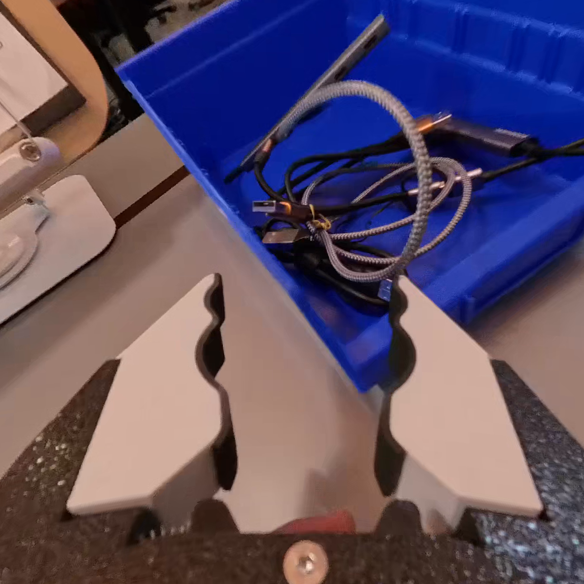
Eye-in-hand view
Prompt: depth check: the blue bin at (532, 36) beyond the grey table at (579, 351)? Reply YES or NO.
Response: YES

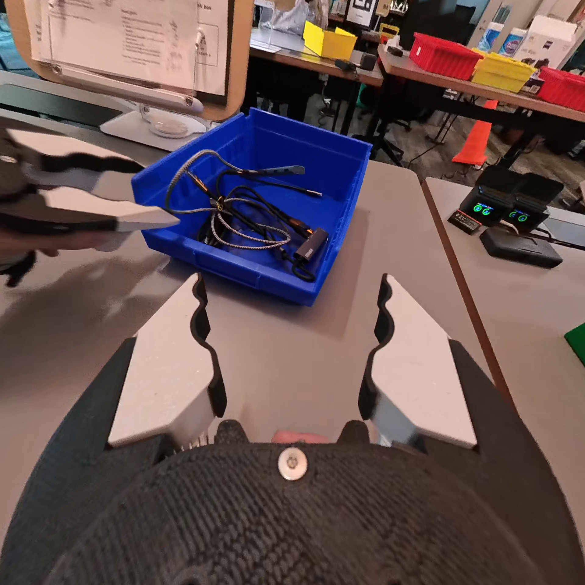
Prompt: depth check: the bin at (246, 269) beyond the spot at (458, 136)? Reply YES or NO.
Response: NO

